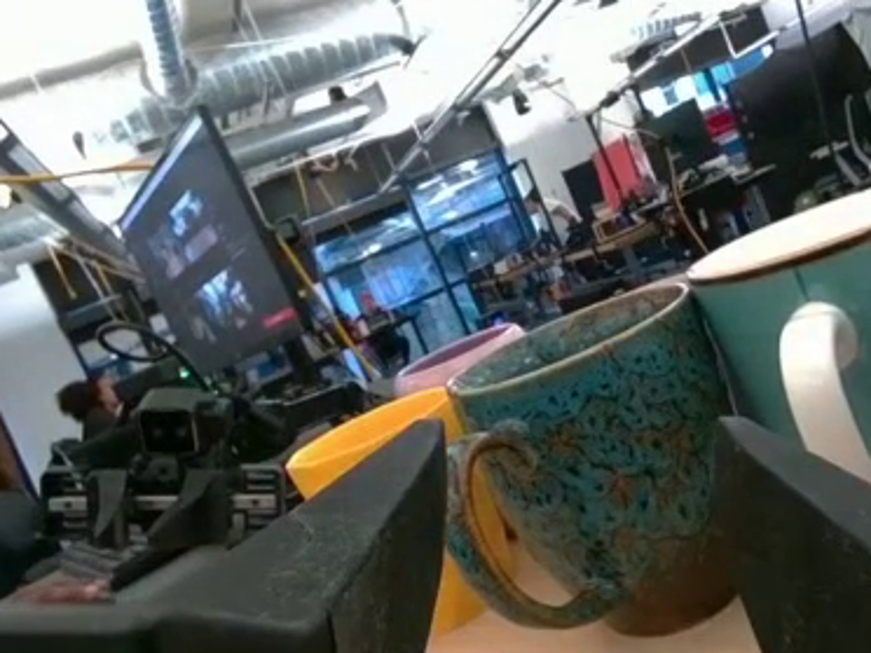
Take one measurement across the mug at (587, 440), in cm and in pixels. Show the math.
Physical size ≈ 12.9 cm
Edges: (586, 311), (590, 622)
Size in the image = √((590 − 586)² + (622 − 311)²) = 311 px
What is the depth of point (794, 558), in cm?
8.2
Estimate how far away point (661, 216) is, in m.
5.019
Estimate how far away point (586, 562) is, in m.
0.264
